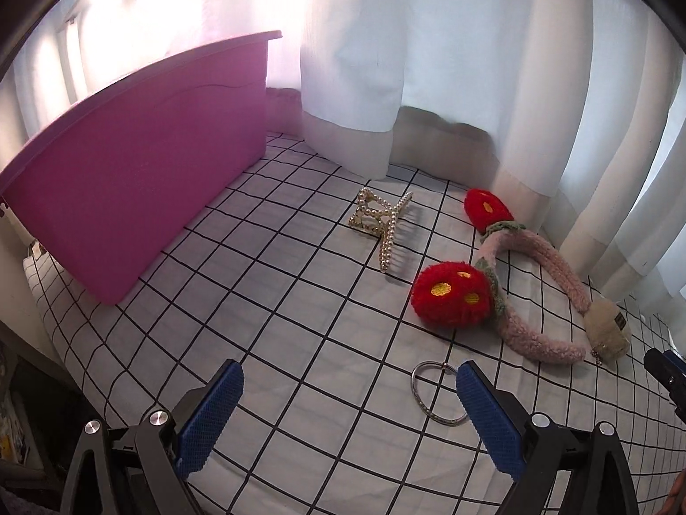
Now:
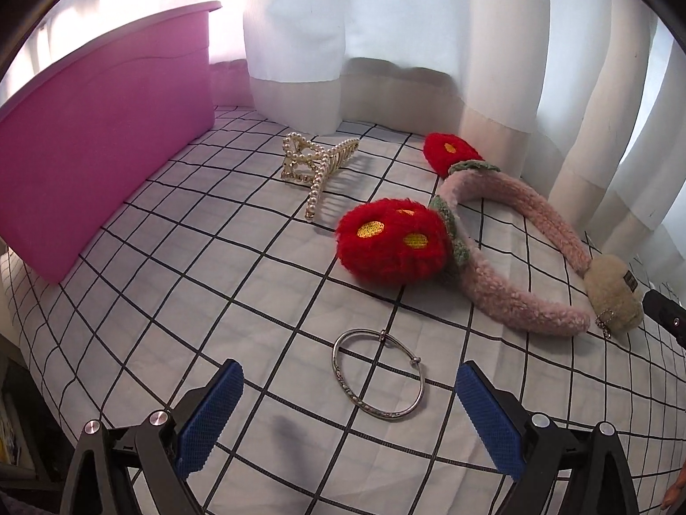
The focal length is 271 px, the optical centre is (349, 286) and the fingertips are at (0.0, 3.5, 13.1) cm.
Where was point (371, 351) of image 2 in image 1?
[436, 377]
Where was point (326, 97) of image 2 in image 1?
[382, 146]
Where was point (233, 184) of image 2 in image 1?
[302, 225]
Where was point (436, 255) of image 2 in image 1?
[484, 309]
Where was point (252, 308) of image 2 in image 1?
[345, 345]
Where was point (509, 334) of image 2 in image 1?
[527, 363]
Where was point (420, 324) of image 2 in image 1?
[467, 356]
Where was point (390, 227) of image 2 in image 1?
[455, 289]
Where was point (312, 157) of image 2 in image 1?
[381, 213]
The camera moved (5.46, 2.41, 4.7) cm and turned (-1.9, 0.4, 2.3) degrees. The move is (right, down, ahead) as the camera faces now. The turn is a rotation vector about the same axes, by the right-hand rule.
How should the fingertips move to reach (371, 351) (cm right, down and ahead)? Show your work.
Match in image 1: (436, 377)
Lens distortion: too large to triangulate
Depth by eye ≈ 14.3 cm
Right of the camera = (x - centre x) × depth / focal length = (371 - 349) × 14.3 / 271 = 1.2 cm
Down from the camera = (y - centre y) × depth / focal length = (351 - 286) × 14.3 / 271 = 3.4 cm
Offset = (right, down, depth) - fingertips = (1.2, 3.4, 14.3) - (0.0, 3.5, 13.1) = (1.2, -0.1, 1.2) cm
Between the fingers? maybe
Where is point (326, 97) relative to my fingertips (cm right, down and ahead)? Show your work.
Match in image 1: (382, 146)
Lens distortion: too large to triangulate
Depth by eye ≈ 23.6 cm
Right of the camera ≈ -2.4 cm
Down from the camera ≈ -20.1 cm
Offset = (right, down, depth) - fingertips = (-2.4, -20.1, 23.6) - (0.0, 3.5, 13.1) = (-2.4, -23.6, 10.5) cm
Between the fingers? no
